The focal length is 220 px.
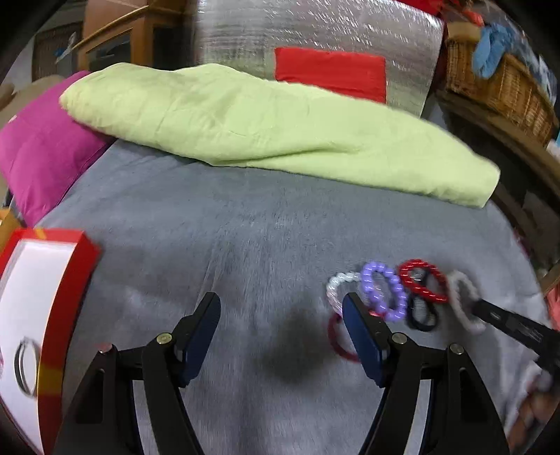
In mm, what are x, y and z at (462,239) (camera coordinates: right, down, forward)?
(271, -1, 234)

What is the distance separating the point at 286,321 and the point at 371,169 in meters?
0.242

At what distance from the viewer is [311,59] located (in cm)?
54.9

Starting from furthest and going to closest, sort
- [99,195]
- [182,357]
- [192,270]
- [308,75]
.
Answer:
[308,75] → [99,195] → [192,270] → [182,357]

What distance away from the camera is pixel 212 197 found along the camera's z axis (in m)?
0.240

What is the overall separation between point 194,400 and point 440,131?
0.527 meters

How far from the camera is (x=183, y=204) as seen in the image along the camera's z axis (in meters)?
0.228

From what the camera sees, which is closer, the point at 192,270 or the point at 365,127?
the point at 192,270

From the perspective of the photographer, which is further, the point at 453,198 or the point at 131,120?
the point at 453,198

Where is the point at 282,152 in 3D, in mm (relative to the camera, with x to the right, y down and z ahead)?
(4, -120, 277)

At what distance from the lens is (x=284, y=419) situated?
101mm

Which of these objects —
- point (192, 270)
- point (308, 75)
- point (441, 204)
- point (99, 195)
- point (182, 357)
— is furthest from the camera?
point (308, 75)

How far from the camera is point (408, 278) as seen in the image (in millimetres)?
171

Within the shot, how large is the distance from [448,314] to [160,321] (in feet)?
0.851

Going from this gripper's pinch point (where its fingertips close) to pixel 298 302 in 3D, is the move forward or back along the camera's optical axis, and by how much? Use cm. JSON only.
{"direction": "forward", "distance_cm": 3.1}

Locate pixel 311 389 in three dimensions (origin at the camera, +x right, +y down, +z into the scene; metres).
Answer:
(0.021, 0.099, 0.116)

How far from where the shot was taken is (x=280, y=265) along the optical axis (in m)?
0.184

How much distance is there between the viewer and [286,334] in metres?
0.143

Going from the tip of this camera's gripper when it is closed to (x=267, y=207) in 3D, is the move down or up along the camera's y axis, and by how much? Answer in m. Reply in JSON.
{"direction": "up", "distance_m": 0.071}

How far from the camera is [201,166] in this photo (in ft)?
0.940

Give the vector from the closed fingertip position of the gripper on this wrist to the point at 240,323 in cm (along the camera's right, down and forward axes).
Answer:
(-2.8, 2.6, 1.6)

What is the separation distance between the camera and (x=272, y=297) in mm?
163

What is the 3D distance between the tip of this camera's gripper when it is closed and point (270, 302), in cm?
3.3

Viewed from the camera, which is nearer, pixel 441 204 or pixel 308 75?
pixel 441 204

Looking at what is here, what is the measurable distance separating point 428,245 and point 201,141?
321mm

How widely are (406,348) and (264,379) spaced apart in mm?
95

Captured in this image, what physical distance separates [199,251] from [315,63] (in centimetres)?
75.1
